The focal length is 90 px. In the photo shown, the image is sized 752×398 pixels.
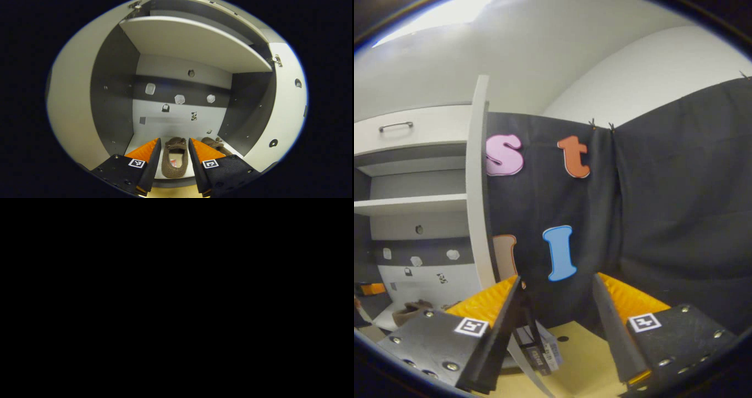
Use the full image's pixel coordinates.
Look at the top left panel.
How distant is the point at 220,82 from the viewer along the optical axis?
406 millimetres

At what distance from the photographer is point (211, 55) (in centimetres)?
25.3

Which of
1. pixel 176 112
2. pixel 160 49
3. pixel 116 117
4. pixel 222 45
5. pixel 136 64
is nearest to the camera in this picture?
pixel 222 45

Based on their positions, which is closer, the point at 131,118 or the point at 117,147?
the point at 117,147

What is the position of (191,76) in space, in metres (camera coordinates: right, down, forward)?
(0.071, -0.123, 0.374)

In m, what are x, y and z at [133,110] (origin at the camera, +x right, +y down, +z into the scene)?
(-0.191, 0.049, 0.363)

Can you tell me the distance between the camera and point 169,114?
397 millimetres

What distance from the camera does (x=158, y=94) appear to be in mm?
369

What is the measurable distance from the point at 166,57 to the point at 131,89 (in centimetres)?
21.2

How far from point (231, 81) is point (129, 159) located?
541 mm

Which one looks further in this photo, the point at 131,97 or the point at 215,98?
the point at 215,98

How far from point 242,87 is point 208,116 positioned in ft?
0.828

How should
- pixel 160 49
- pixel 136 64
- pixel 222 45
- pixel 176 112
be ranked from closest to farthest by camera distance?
pixel 222 45 → pixel 160 49 → pixel 136 64 → pixel 176 112

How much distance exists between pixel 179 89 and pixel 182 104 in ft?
0.260

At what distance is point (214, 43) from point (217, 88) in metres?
0.280

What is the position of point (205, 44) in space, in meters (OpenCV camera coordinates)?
(0.082, -0.178, 0.184)

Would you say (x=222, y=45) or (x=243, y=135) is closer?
(x=222, y=45)

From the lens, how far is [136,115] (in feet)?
1.215

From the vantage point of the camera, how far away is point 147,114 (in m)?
0.379

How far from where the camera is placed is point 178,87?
14.80 inches

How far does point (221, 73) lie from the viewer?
395mm

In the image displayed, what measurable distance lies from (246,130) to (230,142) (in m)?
0.138

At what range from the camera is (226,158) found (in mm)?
61
